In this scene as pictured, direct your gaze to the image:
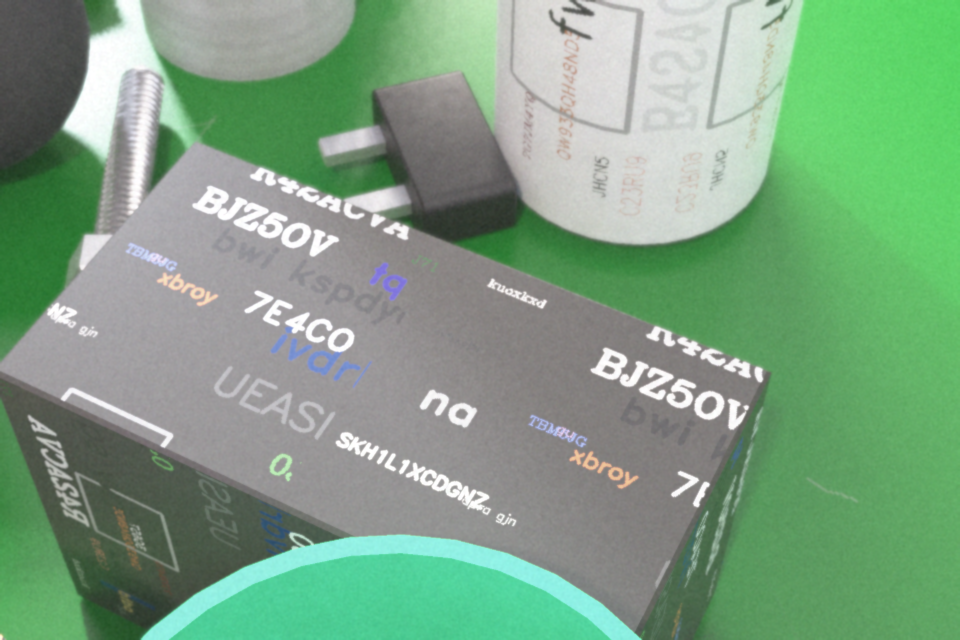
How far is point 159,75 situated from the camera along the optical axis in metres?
0.418

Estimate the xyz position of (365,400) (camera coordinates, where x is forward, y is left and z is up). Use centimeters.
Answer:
(27.1, 1.9, -1.4)

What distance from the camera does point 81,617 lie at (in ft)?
1.097

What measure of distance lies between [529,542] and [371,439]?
3.2cm

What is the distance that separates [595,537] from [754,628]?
0.307 ft

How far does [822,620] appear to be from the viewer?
336 mm

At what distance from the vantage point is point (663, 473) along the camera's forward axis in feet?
0.860

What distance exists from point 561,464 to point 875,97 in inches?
8.33

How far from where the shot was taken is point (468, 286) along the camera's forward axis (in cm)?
28.6

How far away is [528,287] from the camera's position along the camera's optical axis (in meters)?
0.286

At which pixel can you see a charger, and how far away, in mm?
(433, 159), 393 mm

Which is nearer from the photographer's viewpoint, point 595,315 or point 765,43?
point 595,315

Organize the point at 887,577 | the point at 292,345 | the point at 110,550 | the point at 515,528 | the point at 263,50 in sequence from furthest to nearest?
1. the point at 263,50
2. the point at 887,577
3. the point at 110,550
4. the point at 292,345
5. the point at 515,528

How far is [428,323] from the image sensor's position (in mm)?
281

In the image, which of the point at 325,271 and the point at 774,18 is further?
the point at 774,18

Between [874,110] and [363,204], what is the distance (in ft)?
0.469

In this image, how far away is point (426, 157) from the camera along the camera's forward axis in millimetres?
393

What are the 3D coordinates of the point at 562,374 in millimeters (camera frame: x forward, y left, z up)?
(274, -14, -9)
